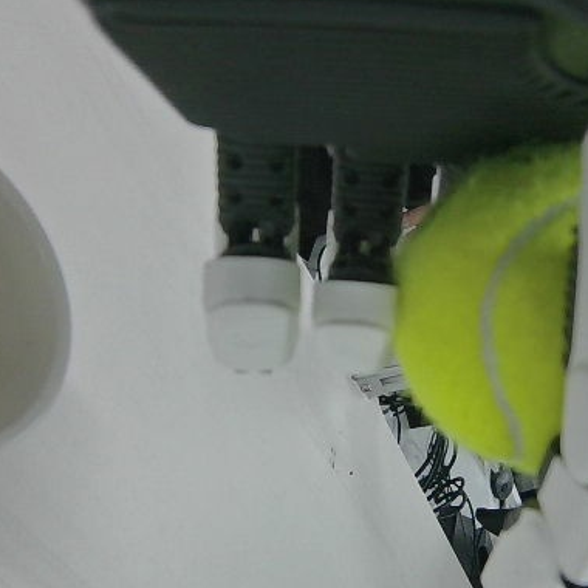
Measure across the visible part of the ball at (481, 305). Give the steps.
True size ≈ 5.1 cm
Edge pixels: (470, 450), (493, 159)
Size in the image = sqrt((493 - 470)^2 + (450 - 159)^2) = 292 px
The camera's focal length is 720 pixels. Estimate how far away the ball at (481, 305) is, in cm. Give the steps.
Distance from the camera = focal length * true size / size in the image = 720 * 5.1 / 292 = 12.6 cm
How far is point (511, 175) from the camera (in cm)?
10.8
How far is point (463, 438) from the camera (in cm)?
13.0
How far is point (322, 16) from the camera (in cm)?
7.7
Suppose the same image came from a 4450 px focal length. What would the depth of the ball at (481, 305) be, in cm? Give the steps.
Distance from the camera = focal length * true size / size in the image = 4450 * 5.1 / 292 = 77.7 cm
